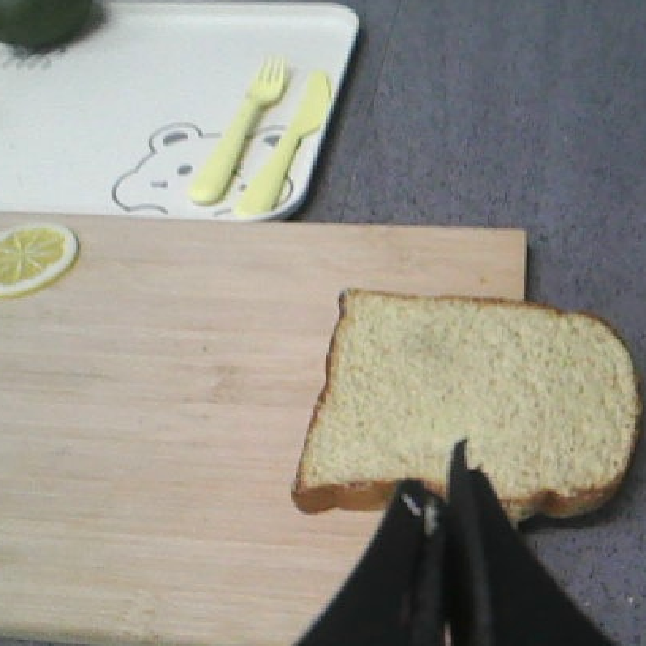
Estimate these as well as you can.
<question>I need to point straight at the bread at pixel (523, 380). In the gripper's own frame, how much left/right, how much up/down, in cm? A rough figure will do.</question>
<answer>right 4 cm, then down 7 cm</answer>
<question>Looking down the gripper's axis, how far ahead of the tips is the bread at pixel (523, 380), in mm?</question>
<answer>roughly 216 mm</answer>
